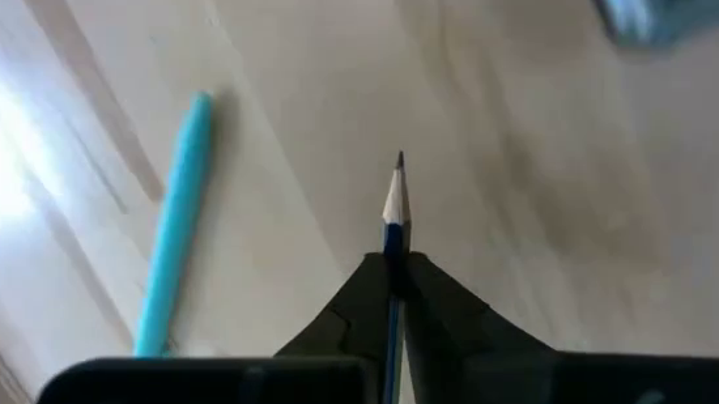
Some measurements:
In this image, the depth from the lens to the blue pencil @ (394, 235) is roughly 0.102 m.
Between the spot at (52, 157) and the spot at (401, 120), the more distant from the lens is the spot at (52, 157).
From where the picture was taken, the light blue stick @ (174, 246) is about 0.138 m away.
